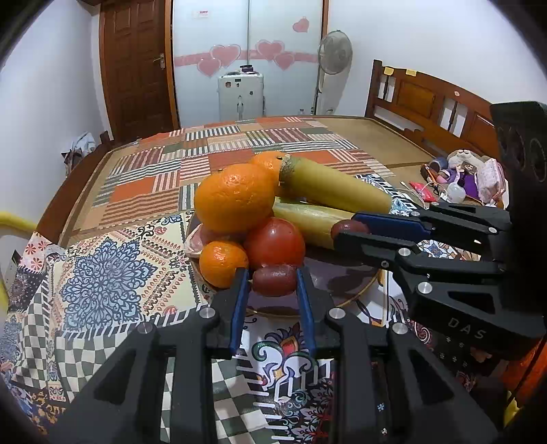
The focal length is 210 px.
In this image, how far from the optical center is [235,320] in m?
0.076

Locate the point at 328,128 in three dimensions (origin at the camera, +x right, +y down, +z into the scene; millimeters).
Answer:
(314, -532, 1104)

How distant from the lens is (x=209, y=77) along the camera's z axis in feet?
5.006

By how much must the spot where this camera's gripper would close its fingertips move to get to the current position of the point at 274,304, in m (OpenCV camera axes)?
(0.000, 0.026, 0.013)

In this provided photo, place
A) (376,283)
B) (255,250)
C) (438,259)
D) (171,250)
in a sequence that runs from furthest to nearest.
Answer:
(171,250), (376,283), (255,250), (438,259)

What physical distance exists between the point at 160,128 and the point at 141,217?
2.177 m

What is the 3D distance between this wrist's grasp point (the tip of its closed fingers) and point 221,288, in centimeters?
4.3

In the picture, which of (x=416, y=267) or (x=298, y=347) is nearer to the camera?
(x=416, y=267)

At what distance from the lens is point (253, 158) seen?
0.223 m

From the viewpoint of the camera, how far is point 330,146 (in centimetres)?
88.3

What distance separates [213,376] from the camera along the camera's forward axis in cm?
11.4

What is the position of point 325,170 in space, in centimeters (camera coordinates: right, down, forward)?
(4.5, -4.3, 17.8)

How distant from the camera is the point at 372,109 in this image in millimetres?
1379

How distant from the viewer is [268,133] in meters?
0.967

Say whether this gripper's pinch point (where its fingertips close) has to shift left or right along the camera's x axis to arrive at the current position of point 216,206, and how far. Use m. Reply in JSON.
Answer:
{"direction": "left", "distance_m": 0.038}

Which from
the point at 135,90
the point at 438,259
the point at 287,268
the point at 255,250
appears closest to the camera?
the point at 438,259

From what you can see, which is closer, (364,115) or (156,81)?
(364,115)

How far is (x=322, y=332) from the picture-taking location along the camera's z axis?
0.231ft

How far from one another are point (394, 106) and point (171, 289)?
1642 millimetres

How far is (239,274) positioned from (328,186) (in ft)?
0.356

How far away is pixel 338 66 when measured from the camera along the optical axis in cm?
136.9

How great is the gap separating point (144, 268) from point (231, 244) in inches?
4.50

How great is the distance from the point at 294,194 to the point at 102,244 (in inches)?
9.68

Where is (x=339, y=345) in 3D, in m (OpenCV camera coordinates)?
(0.023, 0.045, 0.063)

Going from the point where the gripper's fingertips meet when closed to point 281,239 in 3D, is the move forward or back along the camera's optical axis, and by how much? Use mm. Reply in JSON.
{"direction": "forward", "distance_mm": 21}

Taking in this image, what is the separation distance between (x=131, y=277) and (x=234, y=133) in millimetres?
935

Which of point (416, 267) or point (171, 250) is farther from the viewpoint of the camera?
point (171, 250)
